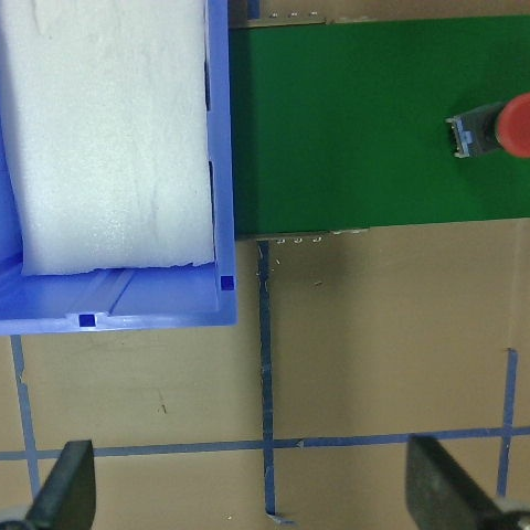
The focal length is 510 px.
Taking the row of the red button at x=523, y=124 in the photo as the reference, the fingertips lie below it.
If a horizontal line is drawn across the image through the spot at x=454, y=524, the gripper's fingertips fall above it.
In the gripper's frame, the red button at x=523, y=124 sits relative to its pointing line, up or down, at 0.130 metres up.
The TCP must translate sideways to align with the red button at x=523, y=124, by 0.191 metres right.
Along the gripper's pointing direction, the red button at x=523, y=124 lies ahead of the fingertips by 0.187 metres.
